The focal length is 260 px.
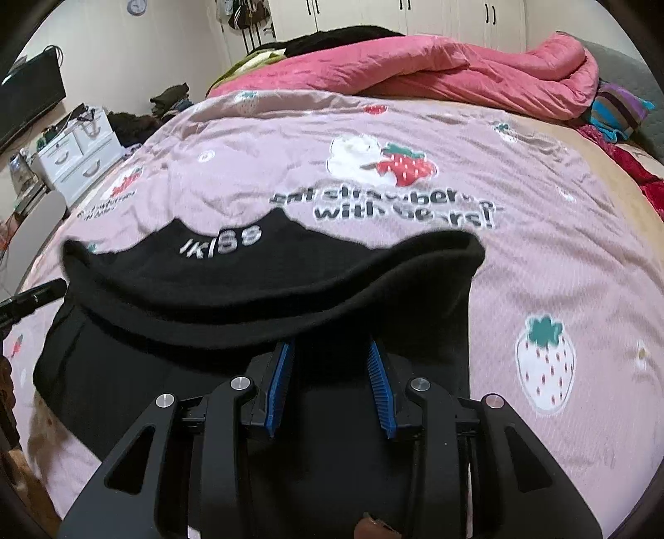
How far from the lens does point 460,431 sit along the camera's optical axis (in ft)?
0.200

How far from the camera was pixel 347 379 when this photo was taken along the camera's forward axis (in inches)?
5.08

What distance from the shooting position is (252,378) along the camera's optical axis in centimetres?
8.1

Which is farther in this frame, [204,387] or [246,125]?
[246,125]

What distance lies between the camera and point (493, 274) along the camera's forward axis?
17.3 cm

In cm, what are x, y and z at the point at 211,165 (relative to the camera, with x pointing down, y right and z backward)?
(-17.6, -19.5, -35.9)

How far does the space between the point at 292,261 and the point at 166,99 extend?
2.290 metres

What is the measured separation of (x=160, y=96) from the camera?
1.402 m

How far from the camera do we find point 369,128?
381 millimetres

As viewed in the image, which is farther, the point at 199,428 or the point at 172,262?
the point at 172,262

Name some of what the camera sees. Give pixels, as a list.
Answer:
- black garment (265, 290)

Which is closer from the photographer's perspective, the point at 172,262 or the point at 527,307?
the point at 527,307

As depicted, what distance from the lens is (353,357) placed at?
0.433 ft

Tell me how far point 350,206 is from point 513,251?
16.4 cm

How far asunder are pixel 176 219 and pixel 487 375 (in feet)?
1.104

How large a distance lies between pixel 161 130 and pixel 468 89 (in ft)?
2.948

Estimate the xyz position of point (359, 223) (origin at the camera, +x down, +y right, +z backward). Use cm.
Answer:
(-4.5, 2.7, -23.0)

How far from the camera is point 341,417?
0.117 meters
